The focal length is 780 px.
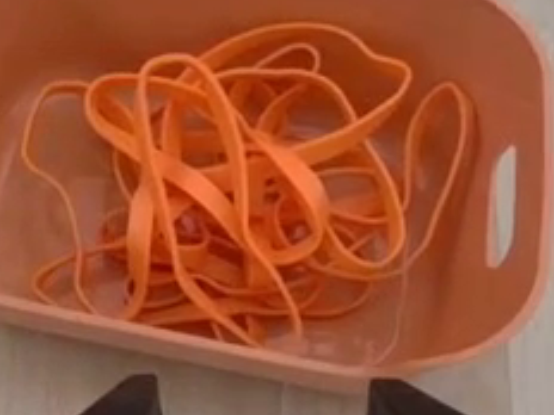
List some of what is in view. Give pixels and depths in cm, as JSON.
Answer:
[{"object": "orange basket", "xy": [192, 158], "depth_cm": 21.4}]

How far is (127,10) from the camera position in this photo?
0.22 meters

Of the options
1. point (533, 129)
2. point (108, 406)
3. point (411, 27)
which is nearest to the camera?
point (108, 406)

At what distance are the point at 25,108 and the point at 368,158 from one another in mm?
104

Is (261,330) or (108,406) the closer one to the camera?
(108,406)

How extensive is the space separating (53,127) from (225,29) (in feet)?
0.19

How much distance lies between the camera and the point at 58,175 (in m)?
0.23

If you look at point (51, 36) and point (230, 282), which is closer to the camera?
point (230, 282)

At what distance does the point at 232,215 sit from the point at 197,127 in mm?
32

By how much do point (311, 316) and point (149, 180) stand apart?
57 millimetres

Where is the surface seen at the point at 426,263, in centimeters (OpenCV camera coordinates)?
(4.0, 1.6, 21.8)

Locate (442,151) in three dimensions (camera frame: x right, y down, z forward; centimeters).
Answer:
(4.5, -1.5, 22.5)

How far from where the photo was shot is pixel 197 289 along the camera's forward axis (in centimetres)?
19.3

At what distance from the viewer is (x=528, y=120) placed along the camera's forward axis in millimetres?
195

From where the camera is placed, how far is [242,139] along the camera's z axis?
0.20 m

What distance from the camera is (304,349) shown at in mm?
208

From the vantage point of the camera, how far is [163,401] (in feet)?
0.67

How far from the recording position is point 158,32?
0.744 ft
